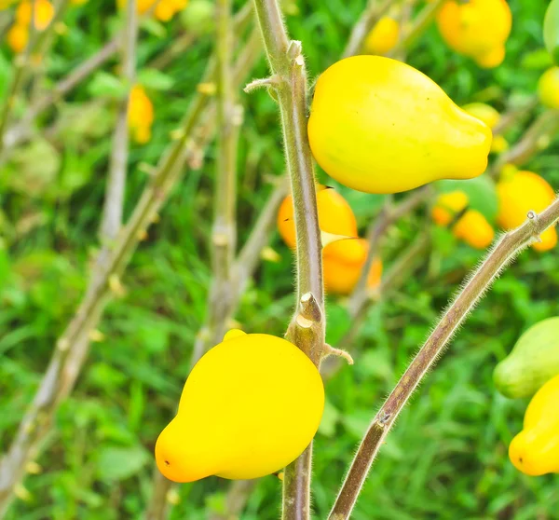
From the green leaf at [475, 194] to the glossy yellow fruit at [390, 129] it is two hundred fifteen millimetres.
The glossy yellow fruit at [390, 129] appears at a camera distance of three hundred eighty-one millimetres.
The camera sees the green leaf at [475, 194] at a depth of five hundred eighty-six millimetres.
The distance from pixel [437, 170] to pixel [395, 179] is sixteen millimetres.
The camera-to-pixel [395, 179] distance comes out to three hundred eighty-seven millimetres.
